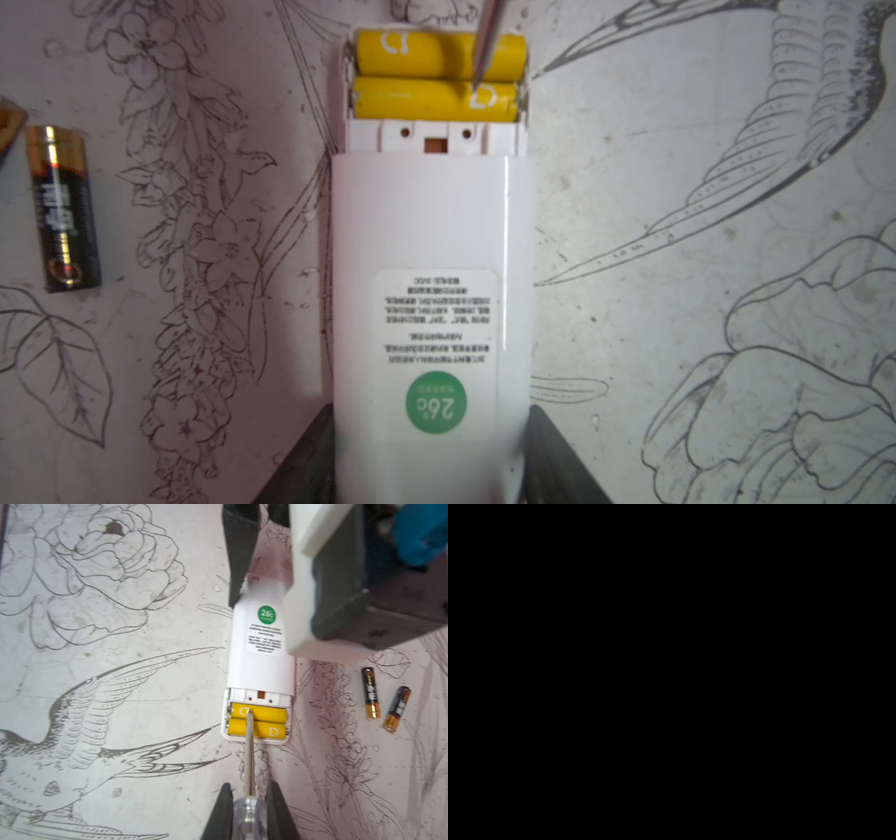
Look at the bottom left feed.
If I'm looking through this camera, how far away is the screwdriver seen at (250,821)?
(1) 1.7 inches (2) 2.8 inches
Answer: 2
What's the depth to the point at (333,699)?
(1) 7.3 inches (2) 3.6 inches
Answer: 1
how far away is the point at (333,699) from the screwdriver seen at (250,821)
(1) 5.8 inches (2) 9.9 inches (3) 3.4 inches (4) 1.9 inches
Answer: 1
distance camera the point at (32,507)
(1) 26.6 inches (2) 7.4 inches (3) 14.0 inches (4) 3.9 inches
Answer: 2
Given the point at (426,566) and the point at (39,649), return the one farther from the camera.
(1) the point at (39,649) (2) the point at (426,566)
Answer: 1
Could you estimate how far the point at (116,802) is from the camera?
(1) 11.6 inches (2) 6.0 inches
Answer: 2
Depth estimate for the point at (335,764), please.
(1) 4.5 inches (2) 10.2 inches (3) 3.0 inches (4) 6.8 inches
Answer: 4
In the actual world, the point at (32,507) is how far from the point at (39,649)?
(1) 6.4 inches (2) 4.4 inches
Answer: 2
